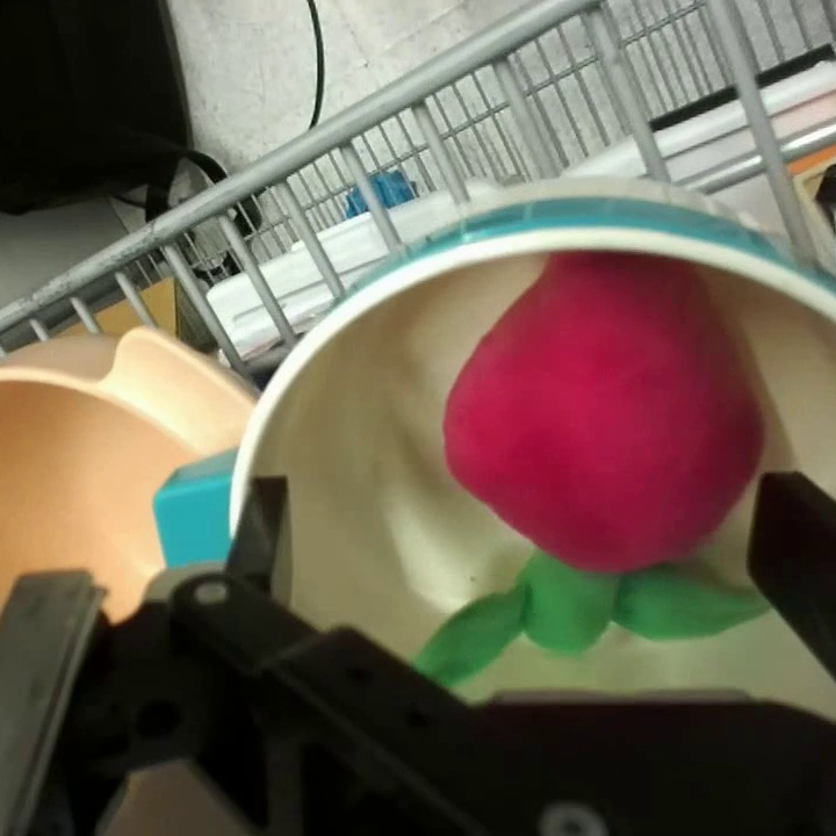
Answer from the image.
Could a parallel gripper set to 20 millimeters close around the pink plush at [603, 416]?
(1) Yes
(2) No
2
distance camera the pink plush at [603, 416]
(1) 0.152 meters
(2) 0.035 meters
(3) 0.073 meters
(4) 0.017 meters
1
